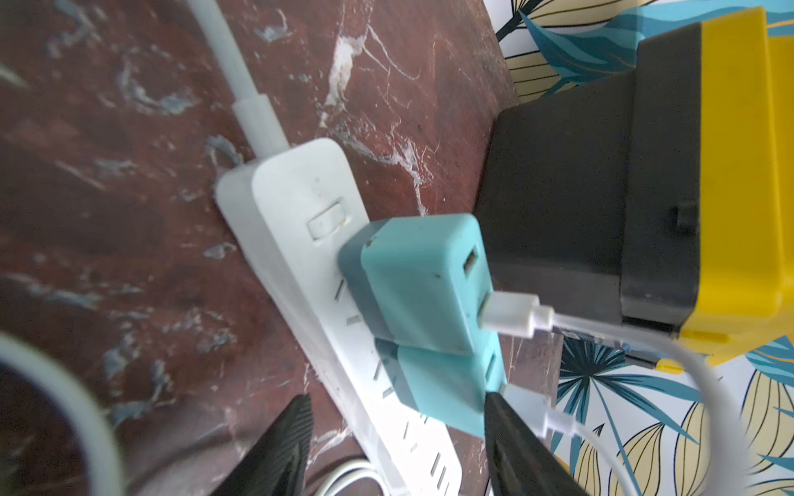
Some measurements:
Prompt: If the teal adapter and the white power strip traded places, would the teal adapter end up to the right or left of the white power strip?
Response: left

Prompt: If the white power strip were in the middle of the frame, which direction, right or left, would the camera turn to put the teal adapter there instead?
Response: right

